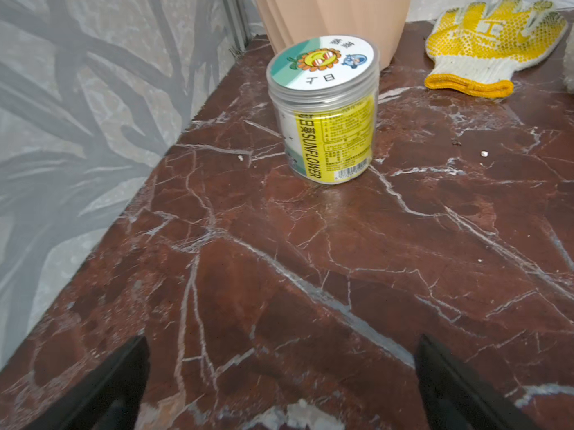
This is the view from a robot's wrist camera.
> I'm curious how wide the can is. No need to be exact.
7cm
> Tell me how far into the scene the can sits, measured from the camera. No need to be exact.
19cm
